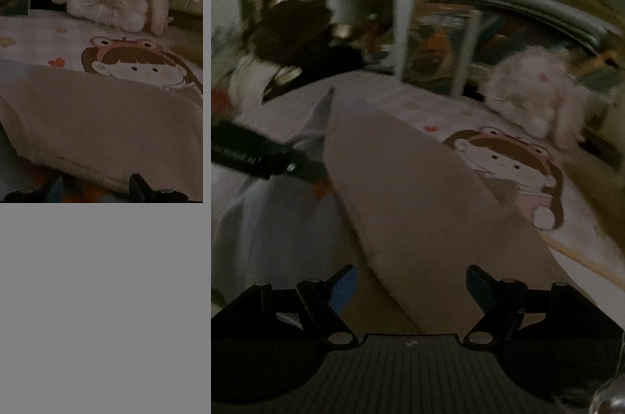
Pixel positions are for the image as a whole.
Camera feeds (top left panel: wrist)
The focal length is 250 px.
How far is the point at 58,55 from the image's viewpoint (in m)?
0.372

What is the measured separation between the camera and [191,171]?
226mm

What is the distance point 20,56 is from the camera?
1.155ft

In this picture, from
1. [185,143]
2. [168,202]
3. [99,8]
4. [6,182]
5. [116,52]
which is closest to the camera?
[168,202]

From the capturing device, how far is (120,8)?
18.13 inches

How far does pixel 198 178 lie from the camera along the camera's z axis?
0.730 feet

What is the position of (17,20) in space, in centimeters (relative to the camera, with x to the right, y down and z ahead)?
(-15.7, -15.6, 44.2)

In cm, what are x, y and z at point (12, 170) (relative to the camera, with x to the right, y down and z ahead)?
(-7.6, 5.8, 19.8)

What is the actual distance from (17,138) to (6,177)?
35 millimetres

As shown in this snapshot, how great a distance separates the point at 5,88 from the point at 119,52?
241mm

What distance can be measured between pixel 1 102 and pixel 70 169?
83 millimetres

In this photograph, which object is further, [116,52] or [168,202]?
[116,52]

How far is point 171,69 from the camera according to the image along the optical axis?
0.416m

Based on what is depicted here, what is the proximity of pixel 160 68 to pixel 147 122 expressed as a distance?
0.615ft

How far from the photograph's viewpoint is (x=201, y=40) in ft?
1.697

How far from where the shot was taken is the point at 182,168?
223mm

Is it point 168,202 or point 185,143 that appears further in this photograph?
point 185,143

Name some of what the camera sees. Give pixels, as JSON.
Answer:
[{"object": "beige garment", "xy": [111, 119]}]
